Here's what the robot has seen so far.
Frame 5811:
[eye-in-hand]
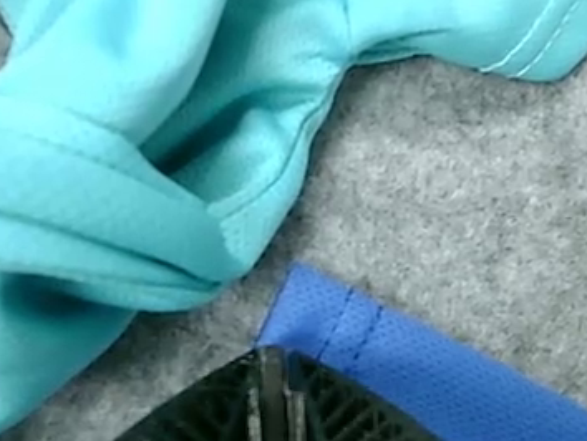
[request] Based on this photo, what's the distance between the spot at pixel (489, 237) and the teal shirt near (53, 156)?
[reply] 0.086 m
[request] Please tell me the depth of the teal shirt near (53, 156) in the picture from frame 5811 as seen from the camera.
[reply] 0.089 m
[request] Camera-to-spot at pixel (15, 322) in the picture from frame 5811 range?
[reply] 0.096 m
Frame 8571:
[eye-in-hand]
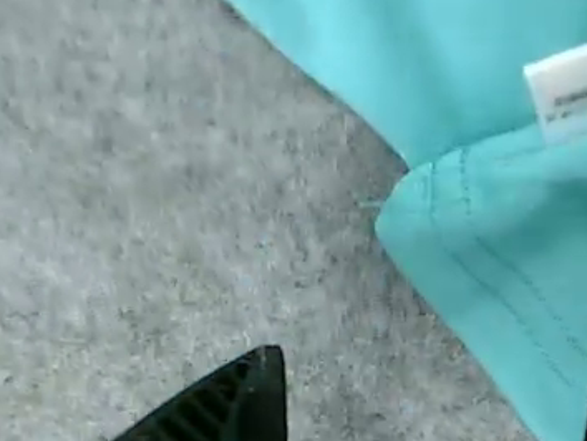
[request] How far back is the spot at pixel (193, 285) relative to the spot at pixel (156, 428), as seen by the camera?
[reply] 0.053 m
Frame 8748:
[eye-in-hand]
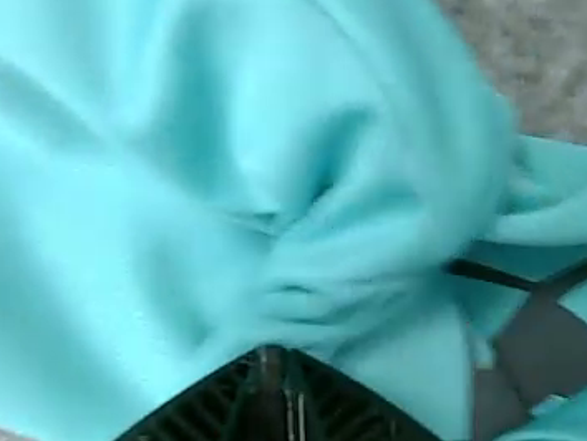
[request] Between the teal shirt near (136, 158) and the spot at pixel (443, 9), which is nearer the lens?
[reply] the teal shirt near (136, 158)
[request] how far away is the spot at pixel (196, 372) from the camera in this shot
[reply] 0.133 m
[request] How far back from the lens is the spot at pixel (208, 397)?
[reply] 0.113 m
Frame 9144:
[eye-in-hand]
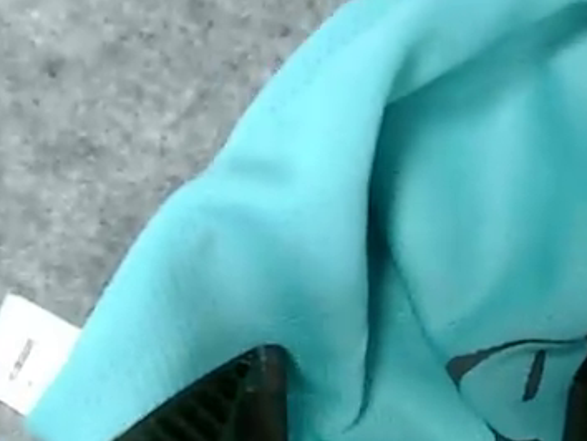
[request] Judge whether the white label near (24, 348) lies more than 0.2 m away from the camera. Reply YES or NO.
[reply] NO
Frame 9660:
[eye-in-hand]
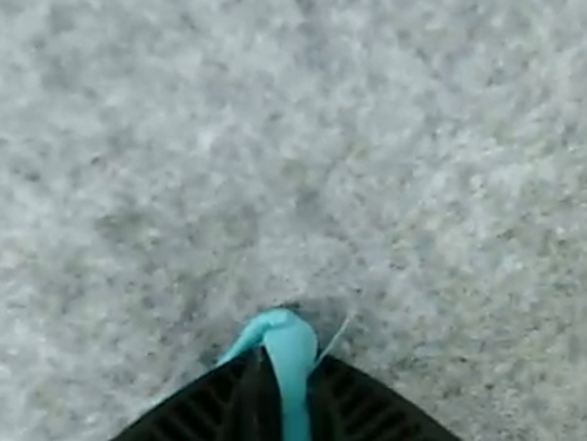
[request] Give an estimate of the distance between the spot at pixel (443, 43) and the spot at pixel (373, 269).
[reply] 0.034 m
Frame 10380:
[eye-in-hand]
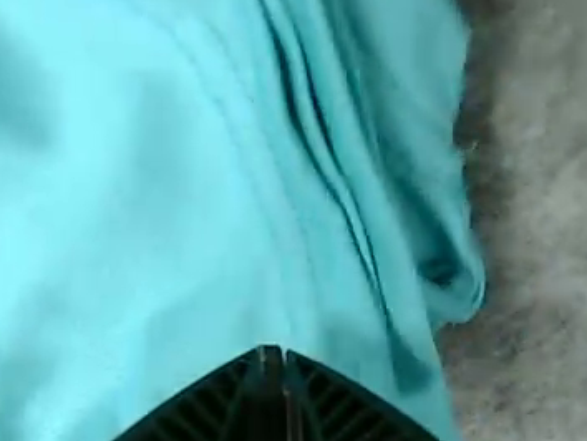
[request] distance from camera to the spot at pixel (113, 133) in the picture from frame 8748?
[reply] 0.133 m
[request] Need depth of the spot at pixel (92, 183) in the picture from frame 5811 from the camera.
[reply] 0.091 m
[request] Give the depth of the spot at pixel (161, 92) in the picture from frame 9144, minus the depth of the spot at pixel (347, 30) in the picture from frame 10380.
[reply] -0.021 m
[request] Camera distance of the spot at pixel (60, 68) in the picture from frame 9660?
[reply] 0.100 m
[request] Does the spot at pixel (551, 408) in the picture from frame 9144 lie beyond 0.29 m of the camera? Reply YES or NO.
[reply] NO
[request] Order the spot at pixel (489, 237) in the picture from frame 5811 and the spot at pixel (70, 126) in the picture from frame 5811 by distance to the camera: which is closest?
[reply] the spot at pixel (70, 126) in the picture from frame 5811
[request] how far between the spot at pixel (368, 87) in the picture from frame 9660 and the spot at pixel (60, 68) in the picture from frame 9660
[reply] 0.041 m
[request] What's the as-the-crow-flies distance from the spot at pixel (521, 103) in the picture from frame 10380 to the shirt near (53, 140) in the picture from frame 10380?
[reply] 0.099 m
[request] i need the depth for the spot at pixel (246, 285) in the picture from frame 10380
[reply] 0.163 m
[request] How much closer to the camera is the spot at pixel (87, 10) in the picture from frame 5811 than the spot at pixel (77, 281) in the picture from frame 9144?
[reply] 0.021 m
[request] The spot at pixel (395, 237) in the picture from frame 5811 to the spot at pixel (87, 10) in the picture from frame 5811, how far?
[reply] 0.067 m
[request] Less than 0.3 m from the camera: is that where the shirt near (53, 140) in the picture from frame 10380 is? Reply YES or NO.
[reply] YES
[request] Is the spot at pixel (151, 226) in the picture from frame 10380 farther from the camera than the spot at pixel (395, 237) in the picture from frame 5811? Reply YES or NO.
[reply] YES
